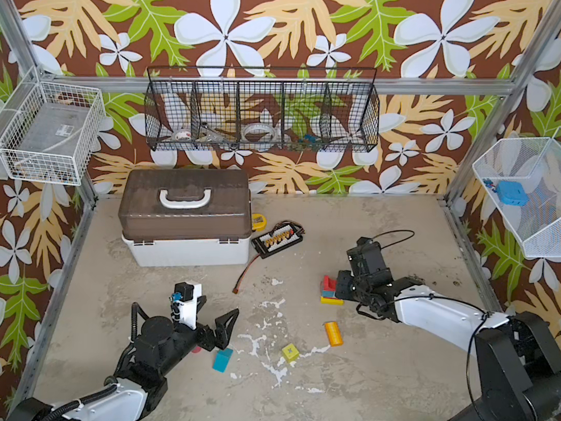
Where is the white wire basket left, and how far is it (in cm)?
(48, 131), 87.3 cm
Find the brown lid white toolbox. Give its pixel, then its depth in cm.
(189, 218), 89.1 cm
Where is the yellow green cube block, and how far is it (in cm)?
(290, 352), 87.6 cm
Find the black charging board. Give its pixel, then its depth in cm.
(285, 234), 111.0 cm
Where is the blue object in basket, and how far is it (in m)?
(512, 192), 0.876 m
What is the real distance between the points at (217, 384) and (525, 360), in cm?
59.6
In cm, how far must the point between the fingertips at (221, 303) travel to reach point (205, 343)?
10.7
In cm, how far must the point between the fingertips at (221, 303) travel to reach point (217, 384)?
19.0
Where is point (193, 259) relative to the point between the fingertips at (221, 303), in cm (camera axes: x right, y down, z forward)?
-9.1, -8.5, 18.7
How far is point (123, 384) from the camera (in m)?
0.633
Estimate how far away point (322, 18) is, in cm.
83.9
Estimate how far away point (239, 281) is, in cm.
102.6
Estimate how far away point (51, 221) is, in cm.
104.4
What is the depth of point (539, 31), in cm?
85.4
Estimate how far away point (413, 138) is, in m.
1.101
